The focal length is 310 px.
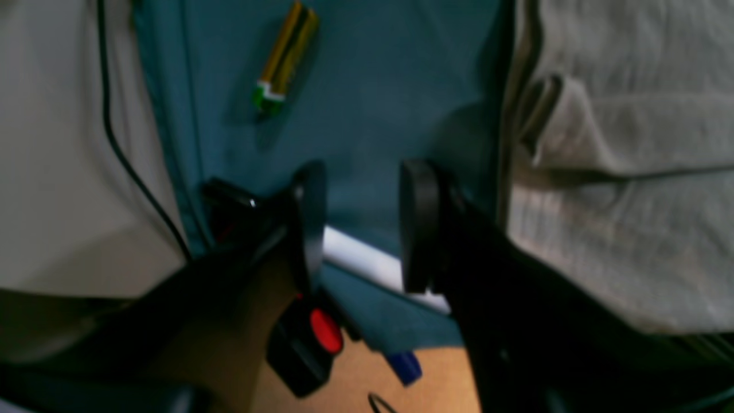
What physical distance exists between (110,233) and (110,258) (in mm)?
16

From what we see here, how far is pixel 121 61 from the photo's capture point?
0.533ft

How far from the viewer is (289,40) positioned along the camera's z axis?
0.141 m

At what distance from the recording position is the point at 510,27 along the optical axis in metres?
0.145

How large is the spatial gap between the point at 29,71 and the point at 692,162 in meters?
0.352

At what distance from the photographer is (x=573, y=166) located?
5.78 inches

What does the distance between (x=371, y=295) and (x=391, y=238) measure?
32mm

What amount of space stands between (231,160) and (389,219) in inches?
3.56

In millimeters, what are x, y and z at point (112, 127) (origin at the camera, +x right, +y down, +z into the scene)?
(-144, -45, 171)

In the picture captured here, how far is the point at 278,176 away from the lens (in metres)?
0.167

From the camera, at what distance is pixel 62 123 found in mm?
173

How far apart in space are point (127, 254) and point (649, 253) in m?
0.295

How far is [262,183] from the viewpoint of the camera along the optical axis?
0.168 m

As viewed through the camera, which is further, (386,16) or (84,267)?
(84,267)

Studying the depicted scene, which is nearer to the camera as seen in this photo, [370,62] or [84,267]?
[370,62]

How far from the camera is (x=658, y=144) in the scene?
15.0 centimetres

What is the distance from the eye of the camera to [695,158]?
15.0cm

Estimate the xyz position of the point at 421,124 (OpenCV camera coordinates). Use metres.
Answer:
(0.024, -0.043, 0.157)

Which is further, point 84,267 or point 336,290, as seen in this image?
point 84,267

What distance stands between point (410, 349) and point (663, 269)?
0.466 feet

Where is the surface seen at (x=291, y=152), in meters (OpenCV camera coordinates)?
(-0.043, -0.030, 0.164)
